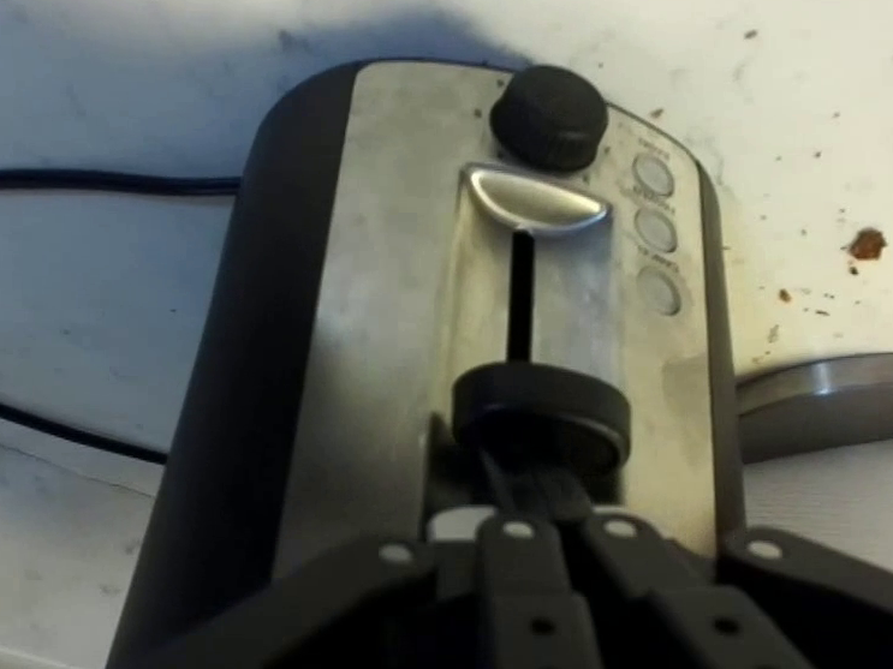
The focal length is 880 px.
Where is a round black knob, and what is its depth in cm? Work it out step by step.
Location: (548, 118)
Edges: (505, 89), (597, 147)
Size in the image = sqrt((597 - 505)^2 + (147 - 89)^2) = 109 px
Actual size ≈ 2.7 cm
Depth = focal length * actual size / size in the image = 880 * 2.7 / 109 = 21.8 cm
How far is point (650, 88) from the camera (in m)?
0.26
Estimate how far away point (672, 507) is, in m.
0.19
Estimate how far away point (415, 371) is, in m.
0.19
